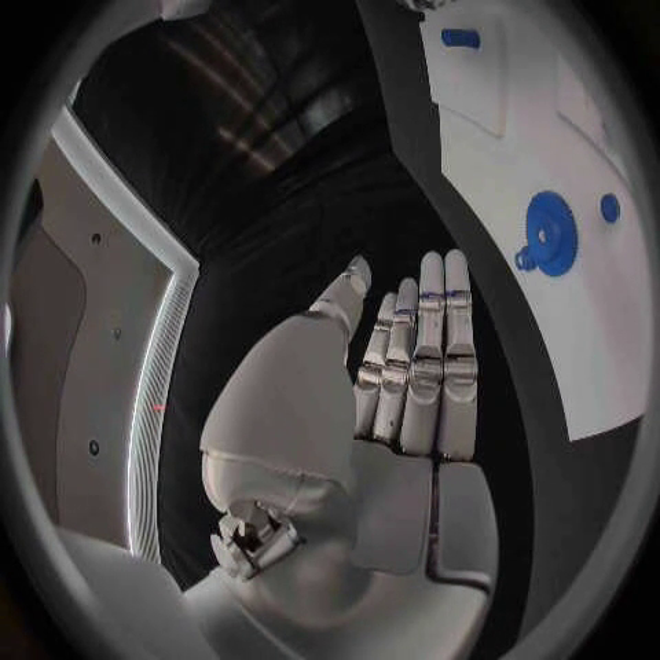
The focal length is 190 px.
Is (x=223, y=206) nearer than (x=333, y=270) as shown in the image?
No

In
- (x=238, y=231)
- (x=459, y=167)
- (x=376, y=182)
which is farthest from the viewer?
(x=238, y=231)

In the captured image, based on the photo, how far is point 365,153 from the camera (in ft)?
3.073

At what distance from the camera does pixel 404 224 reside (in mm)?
739

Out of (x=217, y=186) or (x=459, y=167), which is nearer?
(x=459, y=167)

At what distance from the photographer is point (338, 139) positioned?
0.873m

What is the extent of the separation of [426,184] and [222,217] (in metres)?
1.454

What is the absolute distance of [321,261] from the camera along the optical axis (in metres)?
0.861

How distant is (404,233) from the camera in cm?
72.5

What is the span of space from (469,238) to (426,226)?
1.695 feet

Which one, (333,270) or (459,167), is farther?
(333,270)

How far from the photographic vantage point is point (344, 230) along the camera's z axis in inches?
34.20

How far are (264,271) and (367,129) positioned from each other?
35.60 inches

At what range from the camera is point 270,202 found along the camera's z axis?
3.864 ft

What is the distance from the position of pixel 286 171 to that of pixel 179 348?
1.357 metres

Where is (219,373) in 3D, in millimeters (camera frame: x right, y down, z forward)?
(-626, 194, 911)

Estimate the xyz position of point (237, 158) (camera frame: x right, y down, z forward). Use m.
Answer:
(-0.599, -0.868, 0.896)

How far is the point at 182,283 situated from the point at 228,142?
1.024 meters

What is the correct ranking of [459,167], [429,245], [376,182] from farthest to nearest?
[376,182] > [429,245] > [459,167]

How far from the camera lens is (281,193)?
1.130 meters

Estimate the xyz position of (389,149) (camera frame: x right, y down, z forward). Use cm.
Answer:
(35.2, -87.8, 89.0)

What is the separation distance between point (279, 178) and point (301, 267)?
606 millimetres

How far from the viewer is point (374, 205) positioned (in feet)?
2.773
